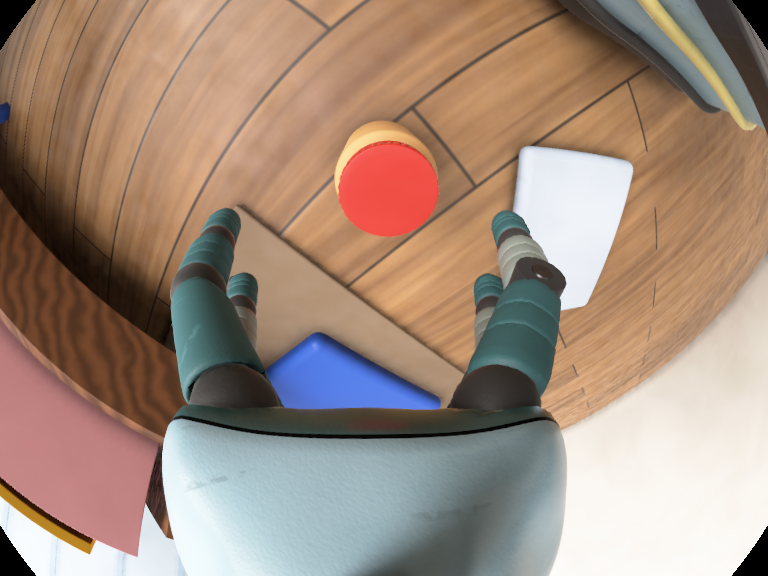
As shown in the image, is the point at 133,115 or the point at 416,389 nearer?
the point at 133,115

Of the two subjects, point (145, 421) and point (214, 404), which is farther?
point (145, 421)

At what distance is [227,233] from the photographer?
0.093 meters

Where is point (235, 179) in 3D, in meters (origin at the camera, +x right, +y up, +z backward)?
(-0.190, 0.139, -0.293)

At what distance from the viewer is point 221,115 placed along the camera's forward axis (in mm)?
237

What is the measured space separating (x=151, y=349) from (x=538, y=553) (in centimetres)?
48.7

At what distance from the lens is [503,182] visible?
315mm

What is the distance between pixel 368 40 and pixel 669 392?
1804mm

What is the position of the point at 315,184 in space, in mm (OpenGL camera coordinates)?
(-84, 127, -309)

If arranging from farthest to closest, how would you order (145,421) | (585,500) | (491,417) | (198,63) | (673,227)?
(585,500) → (673,227) → (145,421) → (198,63) → (491,417)

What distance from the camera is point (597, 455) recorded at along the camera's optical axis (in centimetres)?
91.8

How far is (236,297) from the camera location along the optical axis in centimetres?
11.4

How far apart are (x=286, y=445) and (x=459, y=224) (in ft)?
1.184

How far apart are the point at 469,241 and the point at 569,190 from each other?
0.164 meters

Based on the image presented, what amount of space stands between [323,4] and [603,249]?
0.527m

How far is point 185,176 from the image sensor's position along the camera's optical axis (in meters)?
0.278

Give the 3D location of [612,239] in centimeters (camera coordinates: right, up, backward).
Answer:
(38.6, 8.2, -34.0)

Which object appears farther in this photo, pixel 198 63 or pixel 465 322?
pixel 465 322

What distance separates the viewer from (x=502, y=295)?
0.238 feet

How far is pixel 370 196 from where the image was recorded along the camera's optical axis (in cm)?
19.2

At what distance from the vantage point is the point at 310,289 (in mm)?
403

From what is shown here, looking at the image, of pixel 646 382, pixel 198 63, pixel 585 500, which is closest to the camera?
pixel 198 63

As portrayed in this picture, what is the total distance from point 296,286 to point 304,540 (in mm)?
398
